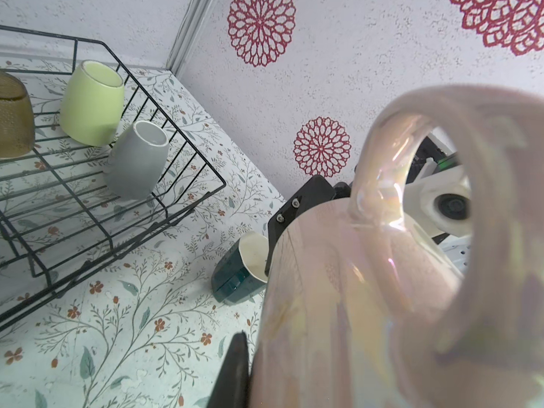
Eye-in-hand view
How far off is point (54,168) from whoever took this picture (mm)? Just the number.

367

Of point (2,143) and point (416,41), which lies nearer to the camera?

point (2,143)

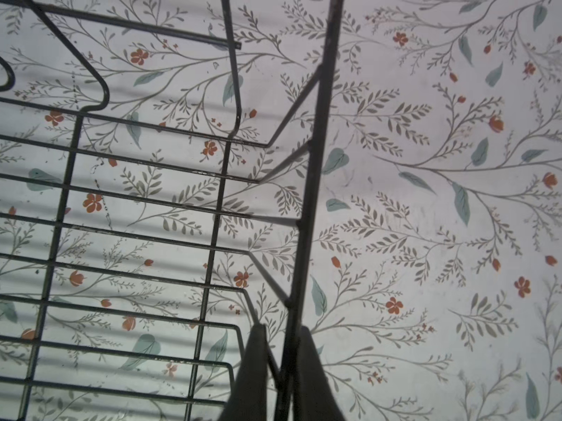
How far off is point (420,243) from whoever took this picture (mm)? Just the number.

220

